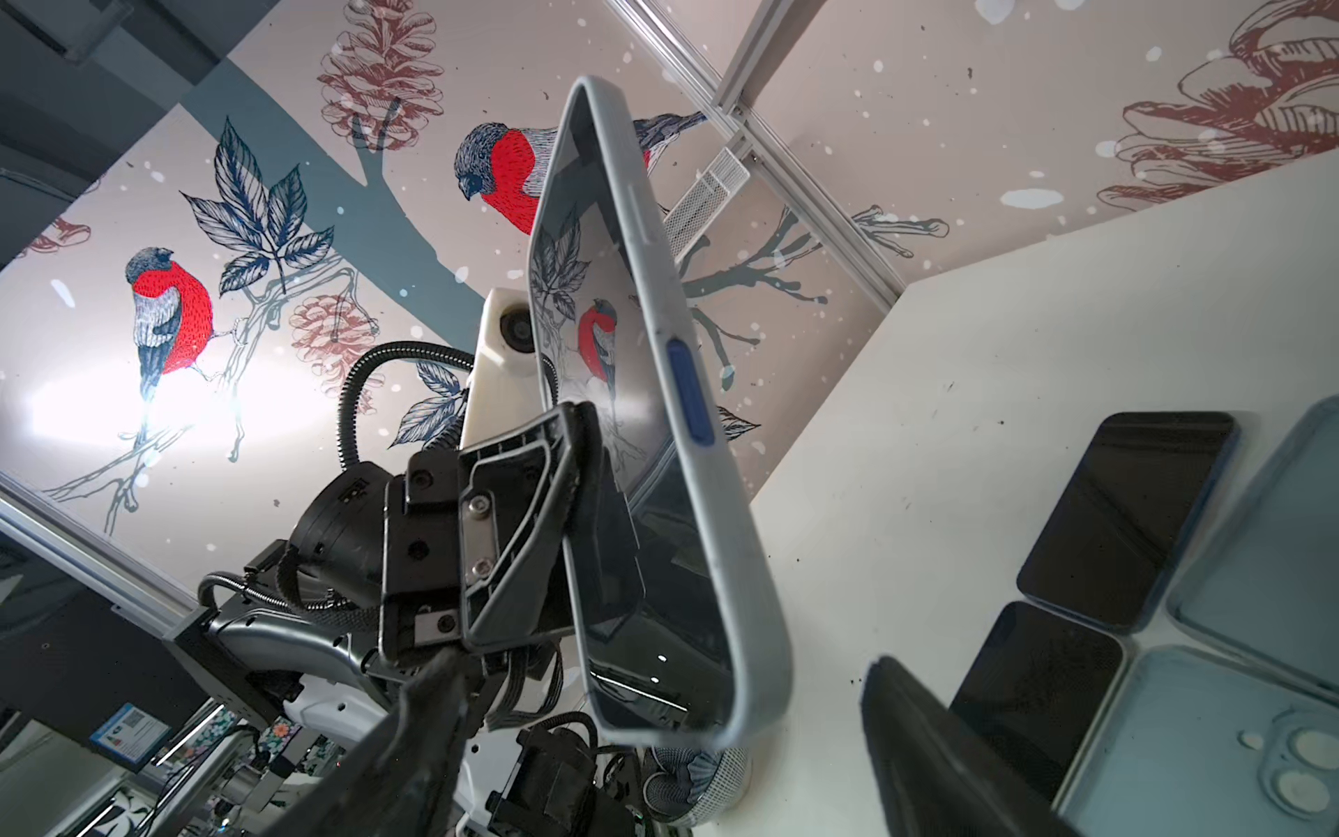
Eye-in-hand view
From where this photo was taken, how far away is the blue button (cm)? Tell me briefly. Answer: Approximately 8.8 cm.
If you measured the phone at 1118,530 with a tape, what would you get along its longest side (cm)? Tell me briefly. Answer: 14.8 cm or so.
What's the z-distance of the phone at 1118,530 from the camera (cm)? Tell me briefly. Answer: 29.6 cm.
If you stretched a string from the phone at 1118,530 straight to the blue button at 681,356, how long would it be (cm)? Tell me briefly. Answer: About 35.9 cm apart.
